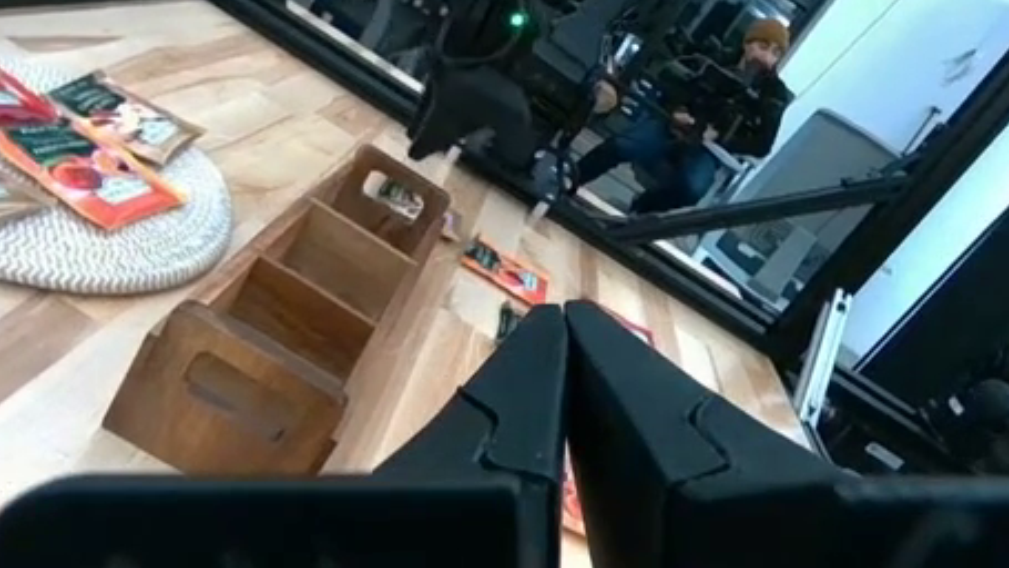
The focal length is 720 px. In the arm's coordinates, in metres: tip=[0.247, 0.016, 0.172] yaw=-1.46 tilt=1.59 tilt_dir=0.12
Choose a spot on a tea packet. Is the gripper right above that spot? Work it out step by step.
Tea packet: at (120, 114)
Going straight down, the gripper lands: below the image
Offset right in the image ≈ -0.185 m
Offset up in the image ≈ 0.323 m
Image right, in the arm's axes = (cos(yaw), sin(yaw)) = (cos(-1.46), sin(-1.46)) = (0.111, -0.994)
Image up, in the arm's axes = (-sin(yaw), cos(yaw)) = (0.994, 0.111)
Move = offset right · image right + offset up · image up = -0.185 · (0.111, -0.994) + 0.323 · (0.994, 0.111) = (0.301, 0.220) m
Target = tip + move = (0.247, 0.016) + (0.301, 0.220) = (0.548, 0.236) m
Length of the move = √(0.301² + 0.220²) = 0.373 m
Lined up (within 0.02 m)? 0.373 ≥ 0.02, so no
